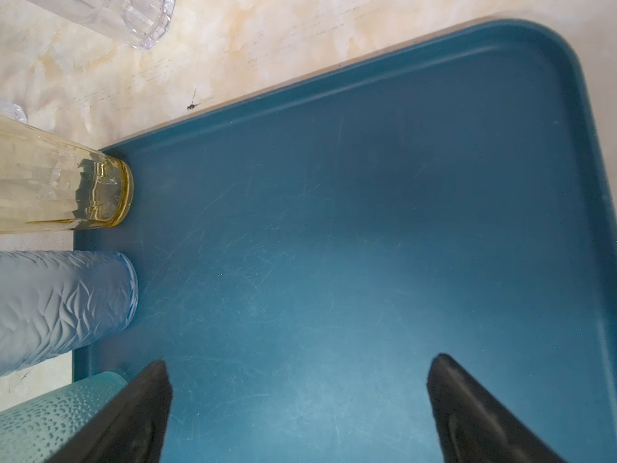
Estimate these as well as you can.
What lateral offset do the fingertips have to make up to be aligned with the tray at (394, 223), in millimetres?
right: 54mm
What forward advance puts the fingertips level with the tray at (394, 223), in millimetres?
94mm
